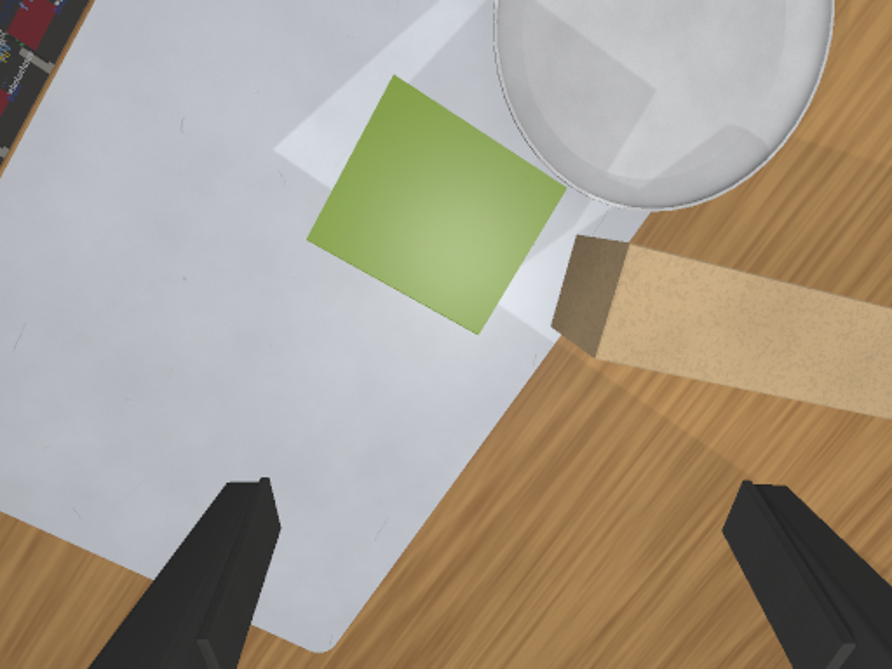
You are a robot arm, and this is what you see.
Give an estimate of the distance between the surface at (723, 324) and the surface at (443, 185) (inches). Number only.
5.4
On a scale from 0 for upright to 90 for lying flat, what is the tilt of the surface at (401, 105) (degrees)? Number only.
90
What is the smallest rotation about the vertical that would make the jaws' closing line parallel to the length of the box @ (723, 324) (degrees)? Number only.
13
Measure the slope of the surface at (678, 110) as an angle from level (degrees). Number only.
0
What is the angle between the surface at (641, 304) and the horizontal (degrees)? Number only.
0
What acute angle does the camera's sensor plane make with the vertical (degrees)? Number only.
75
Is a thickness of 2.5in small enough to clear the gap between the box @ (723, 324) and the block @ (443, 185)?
no
